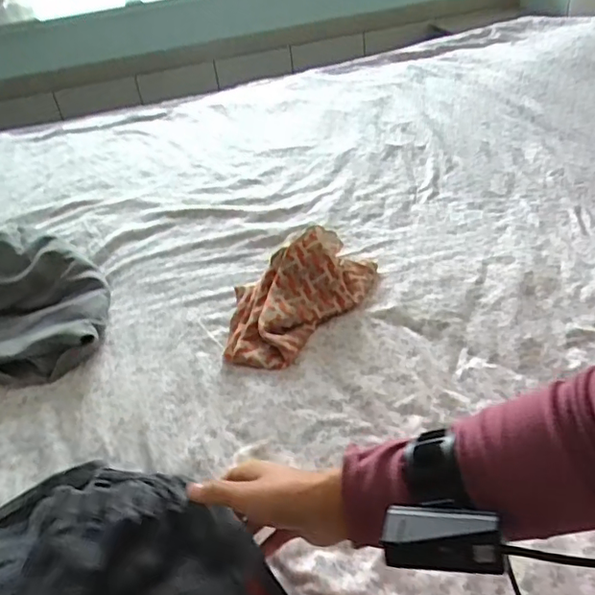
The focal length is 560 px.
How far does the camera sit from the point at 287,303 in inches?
29.61

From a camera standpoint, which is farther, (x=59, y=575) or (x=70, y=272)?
(x=70, y=272)

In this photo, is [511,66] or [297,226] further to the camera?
[511,66]

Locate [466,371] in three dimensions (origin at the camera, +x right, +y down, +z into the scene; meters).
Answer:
(0.206, 0.090, 0.677)

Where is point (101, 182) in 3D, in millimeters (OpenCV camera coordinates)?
(-409, -239, 1161)

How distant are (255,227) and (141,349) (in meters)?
0.312

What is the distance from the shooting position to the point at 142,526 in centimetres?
43.0

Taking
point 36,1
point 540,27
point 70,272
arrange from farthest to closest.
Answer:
1. point 36,1
2. point 540,27
3. point 70,272

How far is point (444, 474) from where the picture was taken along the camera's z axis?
0.361 meters

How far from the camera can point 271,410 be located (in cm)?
64.5

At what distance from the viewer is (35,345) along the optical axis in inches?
28.43

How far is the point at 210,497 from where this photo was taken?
433 millimetres

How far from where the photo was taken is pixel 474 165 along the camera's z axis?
3.592 ft

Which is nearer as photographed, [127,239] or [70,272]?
[70,272]

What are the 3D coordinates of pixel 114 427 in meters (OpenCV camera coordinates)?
(-0.210, 0.150, 0.640)

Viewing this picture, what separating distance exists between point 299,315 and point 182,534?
1.210 feet

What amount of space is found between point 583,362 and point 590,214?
0.366 meters

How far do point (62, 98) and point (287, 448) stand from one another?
1.956 meters

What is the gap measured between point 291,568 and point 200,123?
3.777 feet

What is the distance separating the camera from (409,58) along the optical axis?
1649 mm

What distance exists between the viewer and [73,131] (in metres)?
1.462

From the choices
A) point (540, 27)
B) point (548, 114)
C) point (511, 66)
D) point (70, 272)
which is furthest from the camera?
point (540, 27)

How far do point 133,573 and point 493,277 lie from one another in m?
0.609
